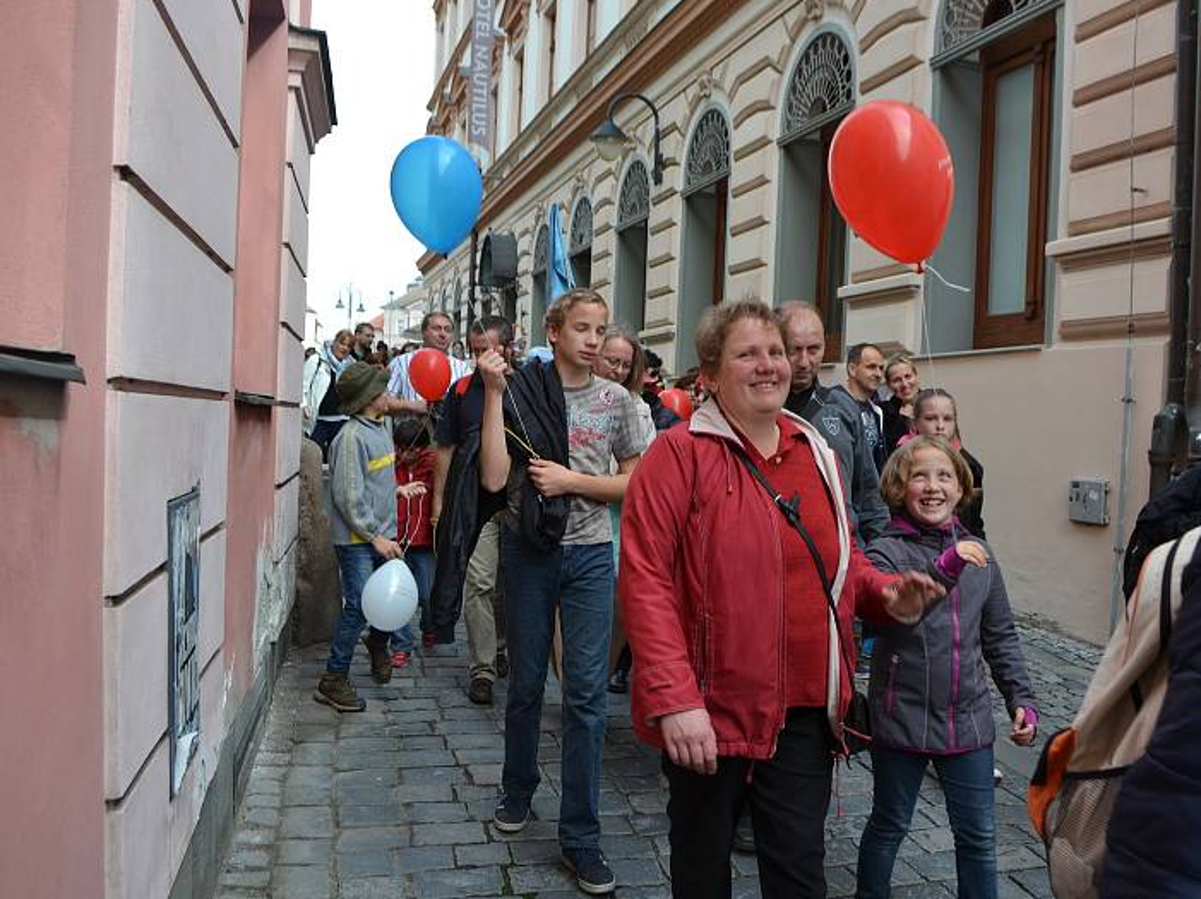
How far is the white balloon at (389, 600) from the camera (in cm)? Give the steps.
Edges: (391, 559), (391, 633)
Actual size ≈ 36.0 cm
Size in the image = 633 - 559 = 74 px
Focal length ≈ 1120 px
Distance from the camera = focal length × actual size / size in the image = 1120 × 36.0 / 74 = 544.9 cm
